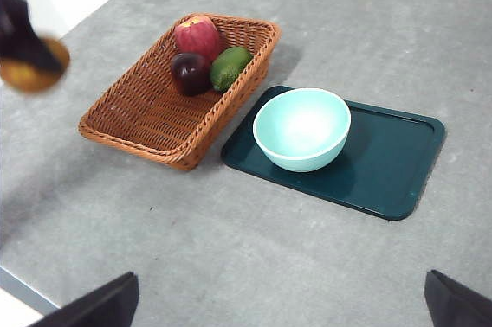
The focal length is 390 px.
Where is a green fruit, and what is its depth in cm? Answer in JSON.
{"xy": [229, 66], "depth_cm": 56.2}
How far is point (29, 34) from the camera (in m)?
0.39
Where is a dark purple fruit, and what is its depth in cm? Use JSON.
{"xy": [190, 71], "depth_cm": 56.7}
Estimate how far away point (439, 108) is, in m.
0.53
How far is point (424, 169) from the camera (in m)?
0.47
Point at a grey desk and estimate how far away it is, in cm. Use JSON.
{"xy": [283, 269], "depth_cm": 42.7}
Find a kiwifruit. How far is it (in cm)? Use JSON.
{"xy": [30, 66], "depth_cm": 38.8}
